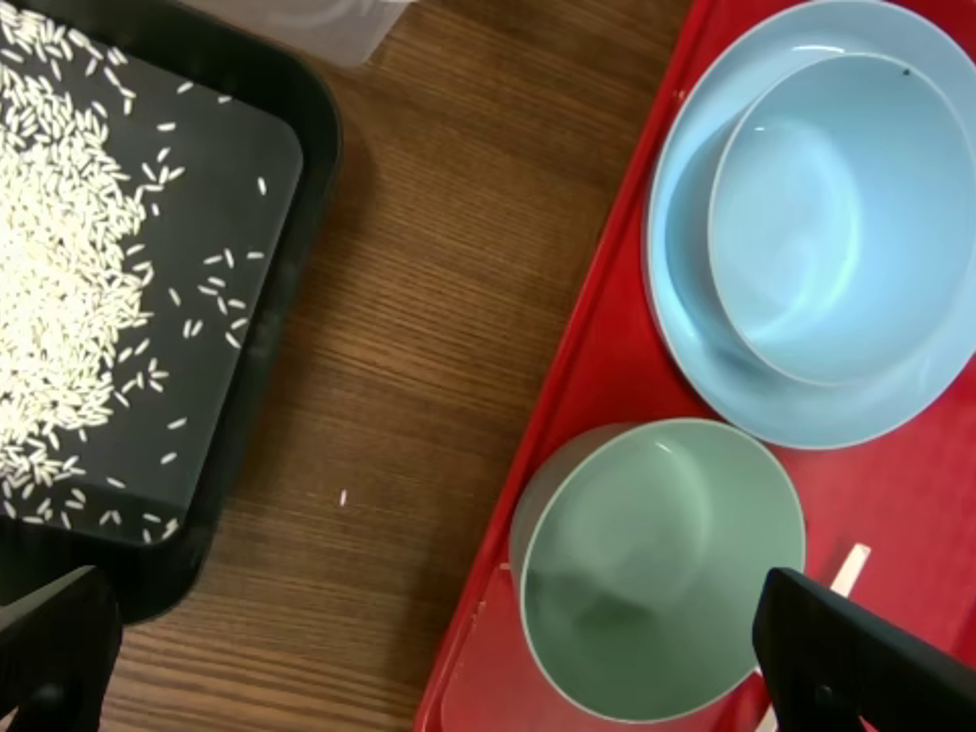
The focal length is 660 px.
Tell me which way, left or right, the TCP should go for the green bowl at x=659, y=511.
I'm going with right.
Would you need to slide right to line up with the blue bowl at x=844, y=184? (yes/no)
Yes
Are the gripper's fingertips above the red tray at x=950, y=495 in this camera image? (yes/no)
No.
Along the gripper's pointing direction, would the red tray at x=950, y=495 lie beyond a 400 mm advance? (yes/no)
No
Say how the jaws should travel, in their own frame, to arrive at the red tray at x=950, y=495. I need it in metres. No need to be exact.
Using the gripper's own axes, the move from the fingertips to the red tray at x=950, y=495 is 0.26 m right, 0.13 m down and 0.20 m forward.
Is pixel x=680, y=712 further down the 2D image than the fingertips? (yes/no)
Yes.
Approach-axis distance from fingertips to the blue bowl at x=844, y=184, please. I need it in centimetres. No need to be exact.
22 cm or so.
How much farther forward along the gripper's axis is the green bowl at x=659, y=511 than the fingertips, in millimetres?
162 mm along the approach axis.
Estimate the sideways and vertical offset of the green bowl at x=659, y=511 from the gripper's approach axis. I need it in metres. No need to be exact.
Move the gripper 0.10 m right and 0.11 m down.
